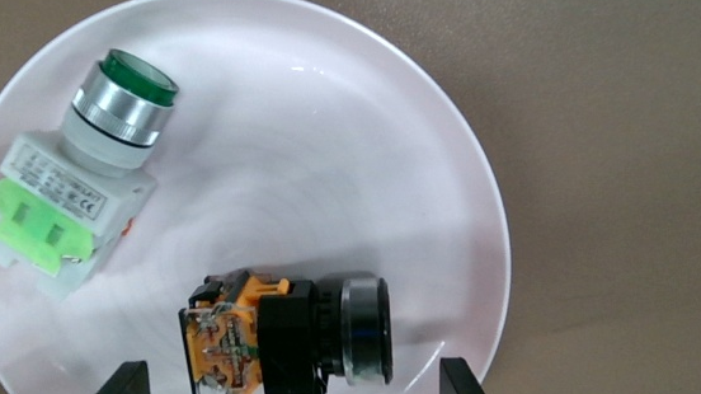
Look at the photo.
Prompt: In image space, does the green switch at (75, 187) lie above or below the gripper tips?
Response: above

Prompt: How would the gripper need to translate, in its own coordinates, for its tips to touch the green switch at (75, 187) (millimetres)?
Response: 65mm left, 62mm up, 10mm back

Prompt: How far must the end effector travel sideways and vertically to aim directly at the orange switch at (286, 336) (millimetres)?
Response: 2mm left, 14mm up

